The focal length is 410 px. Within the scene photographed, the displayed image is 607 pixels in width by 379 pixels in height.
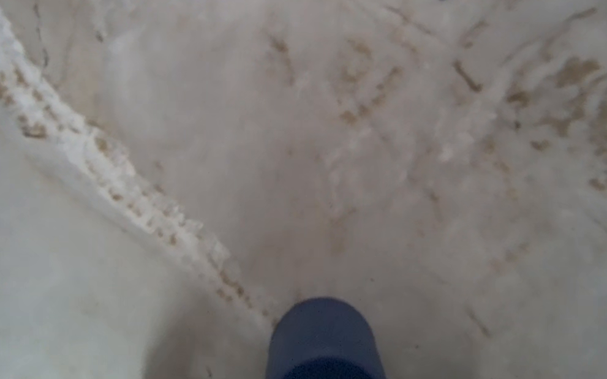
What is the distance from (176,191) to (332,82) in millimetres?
43

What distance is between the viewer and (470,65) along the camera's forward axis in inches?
3.67

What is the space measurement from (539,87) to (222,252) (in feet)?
0.269

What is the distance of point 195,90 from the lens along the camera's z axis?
9.5 centimetres

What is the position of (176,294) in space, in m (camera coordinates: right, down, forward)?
(-0.030, 0.023, 0.099)

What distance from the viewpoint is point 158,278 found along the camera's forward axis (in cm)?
9.9

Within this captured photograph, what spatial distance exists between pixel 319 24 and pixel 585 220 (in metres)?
0.076

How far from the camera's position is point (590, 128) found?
9.4 centimetres

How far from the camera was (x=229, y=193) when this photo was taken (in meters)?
0.097

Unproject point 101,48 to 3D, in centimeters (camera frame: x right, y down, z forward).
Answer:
(-4.6, -3.0, 9.4)

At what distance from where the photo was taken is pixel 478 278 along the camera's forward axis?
0.097 meters

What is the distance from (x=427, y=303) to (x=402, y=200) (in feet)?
0.078

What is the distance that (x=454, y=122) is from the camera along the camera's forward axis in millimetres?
94

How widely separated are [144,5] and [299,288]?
0.071 meters

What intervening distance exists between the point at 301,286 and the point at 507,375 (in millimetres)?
53

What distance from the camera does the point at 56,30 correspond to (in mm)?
94

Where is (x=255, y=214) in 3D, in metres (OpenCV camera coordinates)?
(-0.011, 0.005, 0.097)

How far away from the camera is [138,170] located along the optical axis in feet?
0.316
